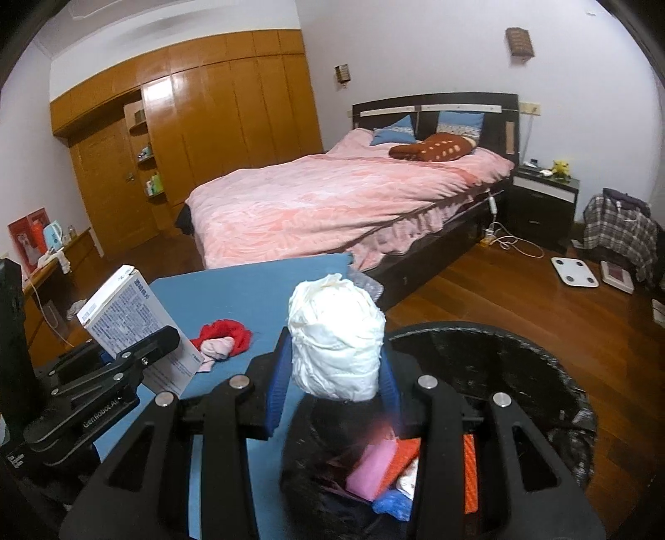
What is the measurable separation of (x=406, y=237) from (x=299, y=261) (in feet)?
1.93

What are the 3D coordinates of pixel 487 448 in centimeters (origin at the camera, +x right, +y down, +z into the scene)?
(4.6, 5.3, 5.2)

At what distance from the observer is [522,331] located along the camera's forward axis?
827mm

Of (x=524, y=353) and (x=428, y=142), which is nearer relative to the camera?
(x=524, y=353)

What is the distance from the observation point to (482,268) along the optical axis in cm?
123.1

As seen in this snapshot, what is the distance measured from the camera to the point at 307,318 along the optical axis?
0.339 feet

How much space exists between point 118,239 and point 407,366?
4010 mm

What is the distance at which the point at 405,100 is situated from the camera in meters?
1.97

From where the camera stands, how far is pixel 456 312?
1.01m

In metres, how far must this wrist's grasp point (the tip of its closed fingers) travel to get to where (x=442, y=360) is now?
0.25

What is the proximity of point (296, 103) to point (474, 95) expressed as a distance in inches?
95.30

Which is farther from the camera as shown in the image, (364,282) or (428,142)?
(428,142)

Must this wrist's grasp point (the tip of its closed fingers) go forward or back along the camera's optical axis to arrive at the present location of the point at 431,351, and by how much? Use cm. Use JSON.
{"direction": "forward", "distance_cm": 18.8}

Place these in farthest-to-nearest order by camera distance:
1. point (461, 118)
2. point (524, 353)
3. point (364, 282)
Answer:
point (461, 118)
point (364, 282)
point (524, 353)

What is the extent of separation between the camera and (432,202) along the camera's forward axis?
103.8 centimetres

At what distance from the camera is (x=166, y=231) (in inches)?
108.86

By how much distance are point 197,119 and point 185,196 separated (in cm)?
98.2

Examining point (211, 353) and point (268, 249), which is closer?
point (211, 353)

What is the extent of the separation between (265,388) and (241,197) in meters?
1.15

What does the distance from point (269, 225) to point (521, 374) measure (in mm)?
761

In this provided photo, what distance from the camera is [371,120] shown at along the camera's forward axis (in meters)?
2.41

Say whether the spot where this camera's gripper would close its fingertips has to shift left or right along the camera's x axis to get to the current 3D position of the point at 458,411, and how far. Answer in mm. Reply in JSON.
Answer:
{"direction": "right", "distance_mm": 36}

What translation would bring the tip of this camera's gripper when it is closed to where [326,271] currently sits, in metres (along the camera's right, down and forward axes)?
(-0.016, -0.040, 0.395)

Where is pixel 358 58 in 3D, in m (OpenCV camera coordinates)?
(0.273, -2.422, 2.110)

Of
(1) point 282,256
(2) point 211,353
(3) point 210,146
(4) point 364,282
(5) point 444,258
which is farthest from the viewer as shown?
(3) point 210,146

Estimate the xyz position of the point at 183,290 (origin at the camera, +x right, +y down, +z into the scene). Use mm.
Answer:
(-372, 45, 550)

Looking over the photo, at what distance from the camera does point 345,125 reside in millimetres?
2850
